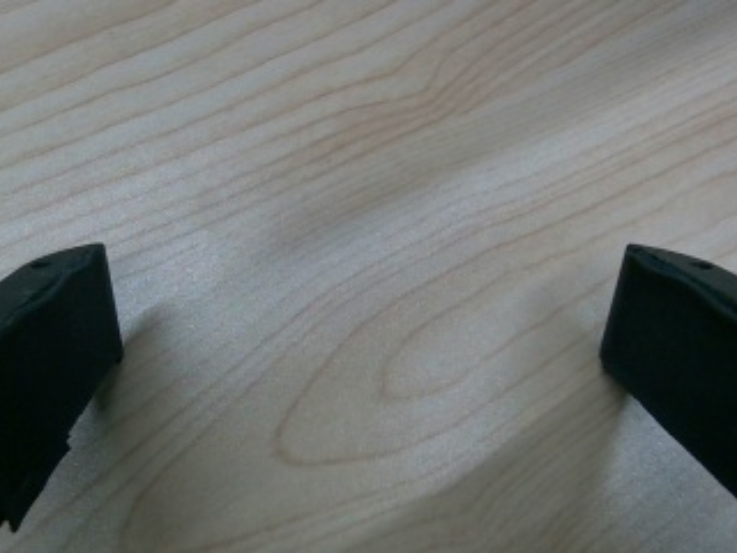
[INFO] distance from camera to pixel [636, 74]: 14.5 cm.
[INFO] distance from camera to pixel [245, 111]: 12.8 cm.
[INFO] distance from camera to pixel [500, 487]: 10.4 cm.
[INFO] distance from camera to pixel [348, 77]: 13.5 cm.
[INFO] distance from camera to pixel [353, 300]: 11.4 cm.
